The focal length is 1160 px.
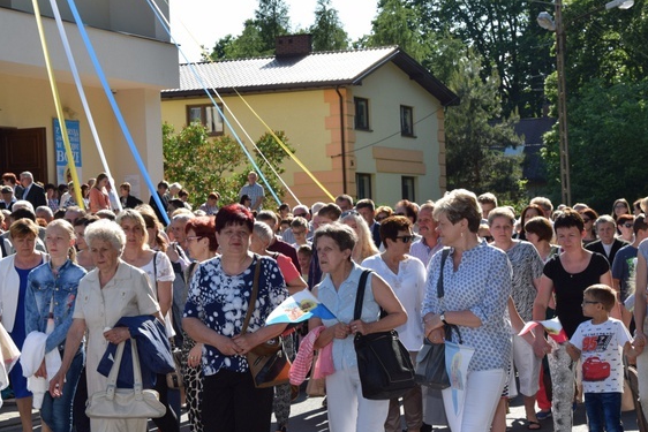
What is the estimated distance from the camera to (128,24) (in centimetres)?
2793

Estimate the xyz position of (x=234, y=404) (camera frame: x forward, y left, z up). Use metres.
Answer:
(6.53, 0.50, -1.07)

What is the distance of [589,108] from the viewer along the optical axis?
150 feet

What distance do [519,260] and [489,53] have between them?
64482 millimetres

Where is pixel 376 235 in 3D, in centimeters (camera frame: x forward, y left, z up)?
(1584, -72, -27)

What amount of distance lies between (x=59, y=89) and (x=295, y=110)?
14603 millimetres

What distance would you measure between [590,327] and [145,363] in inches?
130

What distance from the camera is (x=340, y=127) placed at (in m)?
39.3

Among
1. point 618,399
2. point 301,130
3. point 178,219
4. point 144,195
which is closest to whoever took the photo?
point 618,399

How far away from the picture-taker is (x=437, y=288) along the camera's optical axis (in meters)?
6.91

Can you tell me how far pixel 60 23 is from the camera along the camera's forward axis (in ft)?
56.5

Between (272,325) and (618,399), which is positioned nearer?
(272,325)

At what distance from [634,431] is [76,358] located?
16.7ft

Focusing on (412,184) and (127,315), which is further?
(412,184)

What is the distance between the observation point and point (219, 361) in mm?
6541

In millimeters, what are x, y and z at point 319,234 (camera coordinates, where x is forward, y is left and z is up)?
(7144, 25, -114)

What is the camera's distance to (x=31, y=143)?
24952 millimetres

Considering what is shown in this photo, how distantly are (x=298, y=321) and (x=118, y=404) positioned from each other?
160cm

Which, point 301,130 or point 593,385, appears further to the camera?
point 301,130

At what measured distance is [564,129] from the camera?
33392 mm

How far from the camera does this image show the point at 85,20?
89.5 ft

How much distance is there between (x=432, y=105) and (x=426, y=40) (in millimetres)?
19054

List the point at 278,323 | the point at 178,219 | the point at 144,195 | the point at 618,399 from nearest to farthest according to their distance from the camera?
the point at 278,323 → the point at 618,399 → the point at 178,219 → the point at 144,195
